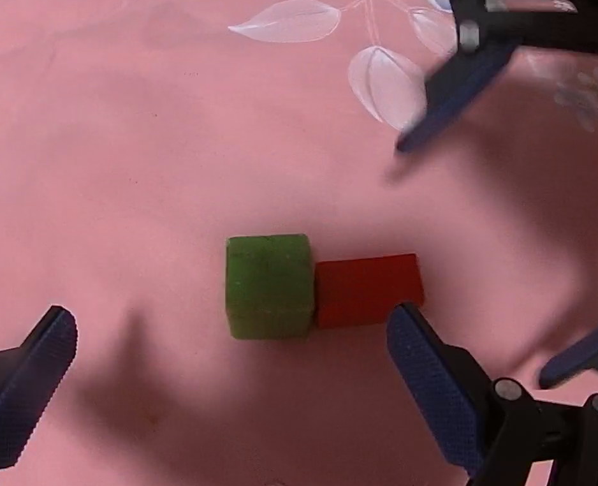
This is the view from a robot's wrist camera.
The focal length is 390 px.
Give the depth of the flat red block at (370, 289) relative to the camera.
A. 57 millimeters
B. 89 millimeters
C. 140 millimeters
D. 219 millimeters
C. 140 millimeters
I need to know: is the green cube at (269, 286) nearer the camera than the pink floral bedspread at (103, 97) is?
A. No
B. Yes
B. Yes
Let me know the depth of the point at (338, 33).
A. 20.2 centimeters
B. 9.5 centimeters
A. 20.2 centimeters
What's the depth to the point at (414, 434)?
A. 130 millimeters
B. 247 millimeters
A. 130 millimeters
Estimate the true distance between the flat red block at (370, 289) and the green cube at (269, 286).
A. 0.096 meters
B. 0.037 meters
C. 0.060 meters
B. 0.037 meters
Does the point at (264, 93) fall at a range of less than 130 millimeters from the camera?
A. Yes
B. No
B. No
